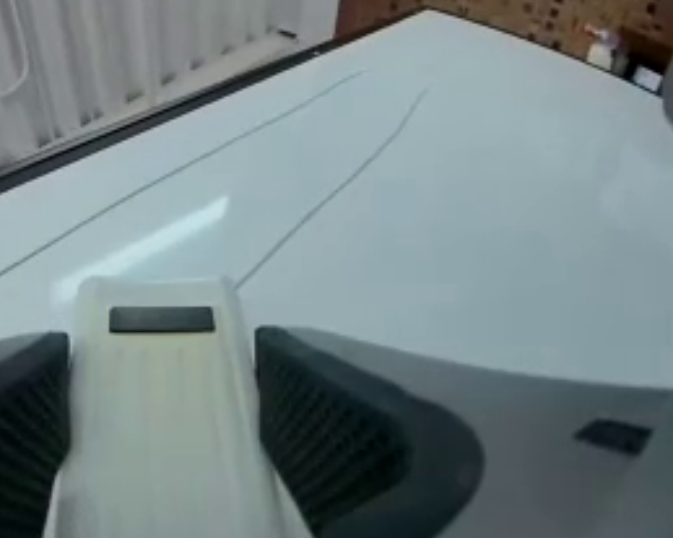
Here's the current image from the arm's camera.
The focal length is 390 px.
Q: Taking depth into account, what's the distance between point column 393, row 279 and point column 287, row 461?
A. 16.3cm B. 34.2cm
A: A. 16.3cm
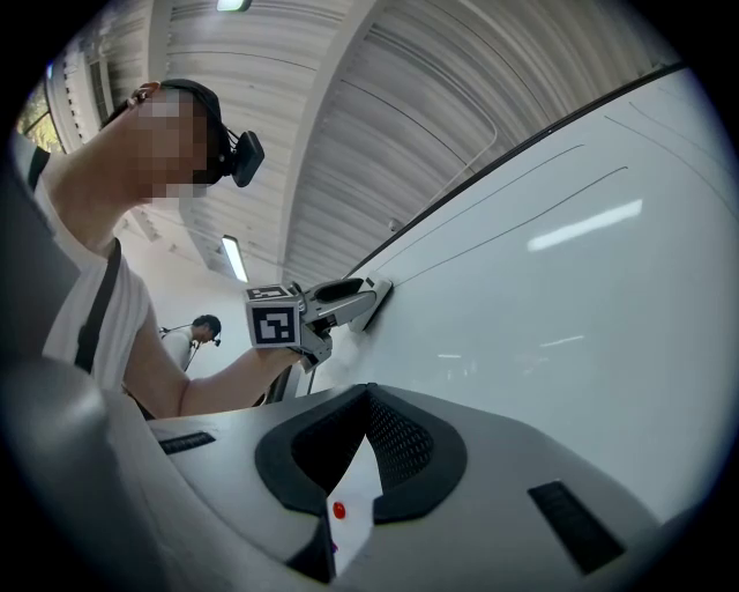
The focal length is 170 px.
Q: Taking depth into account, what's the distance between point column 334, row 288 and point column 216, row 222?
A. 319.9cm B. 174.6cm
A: A. 319.9cm
